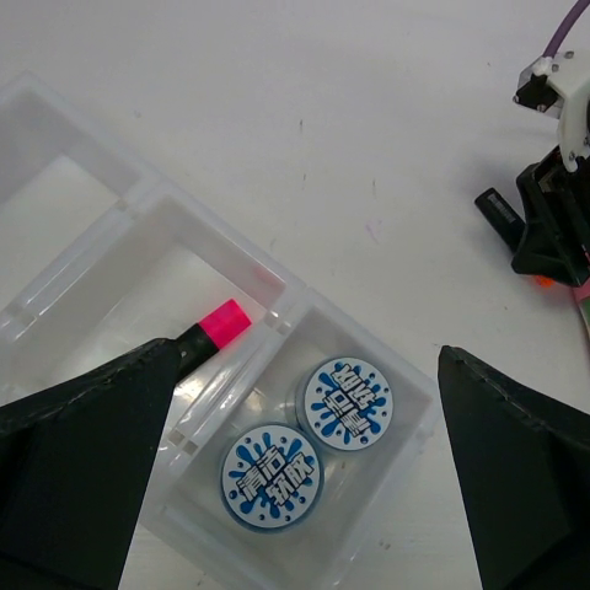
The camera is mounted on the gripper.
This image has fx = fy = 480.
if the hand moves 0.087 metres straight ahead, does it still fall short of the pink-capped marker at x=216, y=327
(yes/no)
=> yes
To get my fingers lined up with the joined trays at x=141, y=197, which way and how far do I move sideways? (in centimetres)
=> It's 11.4 centimetres left.
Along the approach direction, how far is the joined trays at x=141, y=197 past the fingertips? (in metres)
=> Around 0.167 metres forward.
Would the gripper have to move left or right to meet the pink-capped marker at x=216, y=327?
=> That's left.
